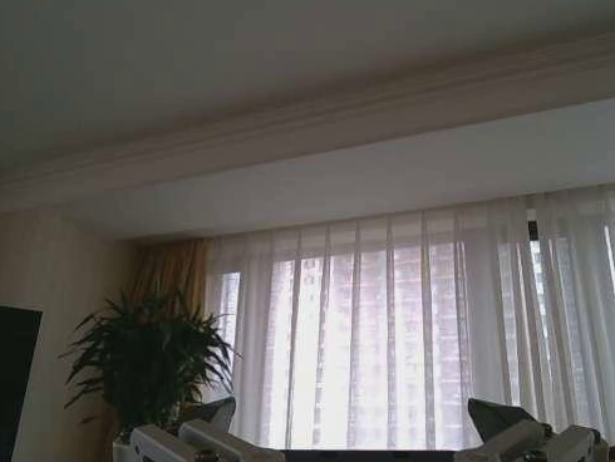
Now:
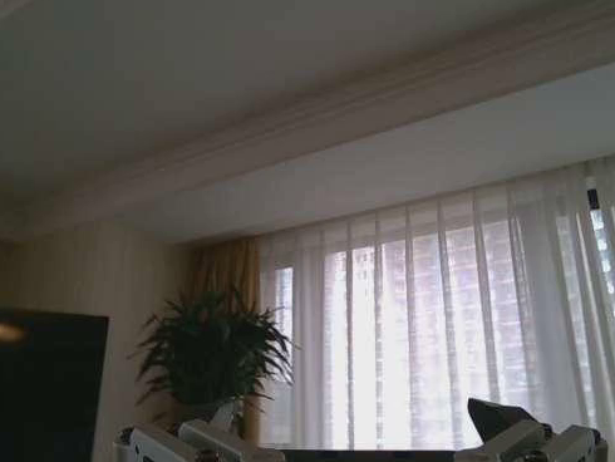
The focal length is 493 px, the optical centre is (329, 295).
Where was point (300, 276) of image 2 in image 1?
[247, 282]
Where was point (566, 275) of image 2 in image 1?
[504, 301]
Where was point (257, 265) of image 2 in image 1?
[204, 269]
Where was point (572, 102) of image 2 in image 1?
[520, 139]
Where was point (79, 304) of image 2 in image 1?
[10, 296]
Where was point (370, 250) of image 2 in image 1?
[319, 260]
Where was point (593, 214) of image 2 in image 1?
[531, 243]
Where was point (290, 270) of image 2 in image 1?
[237, 276]
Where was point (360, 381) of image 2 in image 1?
[301, 391]
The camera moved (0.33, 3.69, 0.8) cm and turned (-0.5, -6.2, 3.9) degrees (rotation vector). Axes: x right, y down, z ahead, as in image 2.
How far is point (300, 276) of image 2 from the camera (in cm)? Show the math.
Same point in image 1: (247, 282)
Lens distortion: small
Without the rotation = (247, 282) rotated by (0.5, 6.2, -3.9) degrees = (300, 282)
Disparity in y = 282 − 276 = 6 px, too small to triangulate
Depth ≈ 305.2 cm
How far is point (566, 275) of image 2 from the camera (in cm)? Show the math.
Same point in image 1: (504, 301)
Lens distortion: small
Without the rotation = (504, 301) rotated by (0.5, 6.2, -3.9) degrees = (567, 283)
Disparity in y = 283 − 275 = 8 px, too small to triangulate
Depth ≈ 234.9 cm
